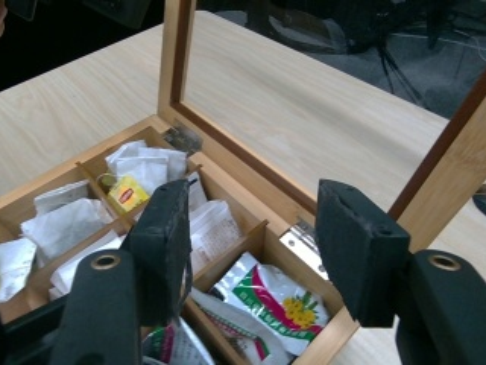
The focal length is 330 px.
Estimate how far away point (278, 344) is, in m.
0.17
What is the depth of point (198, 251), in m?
0.23
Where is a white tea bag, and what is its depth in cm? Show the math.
Position in the image: (59, 228)
Opposite edges: (59, 209), (75, 244)
Span in the image = √((75 − 59)² + (244 − 209)²) = 38 px
Physical span ≈ 2.8 cm
Depth = focal length × physical span ÷ span in the image = 330 × 2.8 ÷ 38 = 24.3 cm
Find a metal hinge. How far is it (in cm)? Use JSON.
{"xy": [181, 137], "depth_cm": 27.6}
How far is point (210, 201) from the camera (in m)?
0.25
